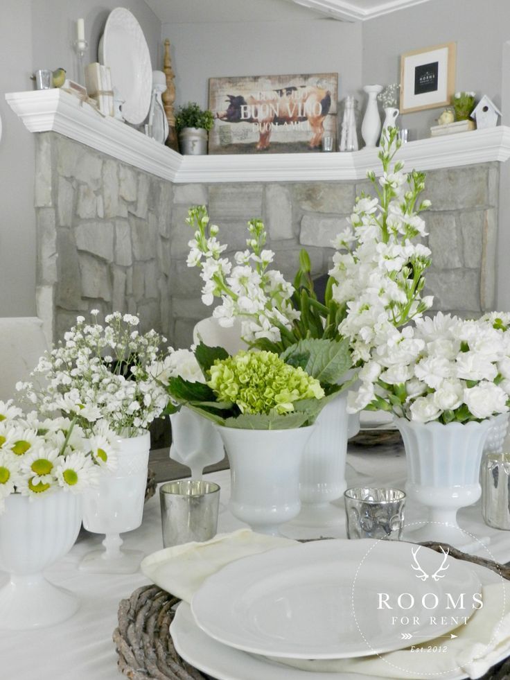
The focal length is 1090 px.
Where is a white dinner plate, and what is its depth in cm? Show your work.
Position in the image: (335, 599)
Opposite edges: (191, 610), (480, 589)
Span in pixels = √((480 - 191)² + (610 - 589)²) = 290 px
True span ≈ 27.2 cm
Distance = focal length · true span / span in pixels = 1090 · 27.2 / 290 = 102.2 cm
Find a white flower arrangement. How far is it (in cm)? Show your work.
Position in the image: (381, 257)
Opposite edges: (364, 361), (396, 130)
Span in pixels = √((396 - 364)² + (361 - 130)²) = 233 px
True span ≈ 27.7 cm
Distance = focal length · true span / span in pixels = 1090 · 27.7 / 233 = 129.6 cm
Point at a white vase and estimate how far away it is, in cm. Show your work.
Position in the image: (117, 507)
Opposite edges: (103, 572), (134, 437)
Span in pixels = √((134 - 103)² + (572 - 437)²) = 139 px
True span ≈ 15.6 cm
Distance = focal length · true span / span in pixels = 1090 · 15.6 / 139 = 122.3 cm
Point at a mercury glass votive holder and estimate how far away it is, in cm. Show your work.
Position in the image: (374, 513)
Opposite edges: (345, 509), (403, 517)
Span in pixels = √((403 - 345)² + (517 - 509)²) = 59 px
True span ≈ 6.5 cm
Distance = focal length · true span / span in pixels = 1090 · 6.5 / 59 = 120.1 cm
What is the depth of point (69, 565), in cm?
122.4
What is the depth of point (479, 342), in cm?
124.6
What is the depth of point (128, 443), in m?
1.218
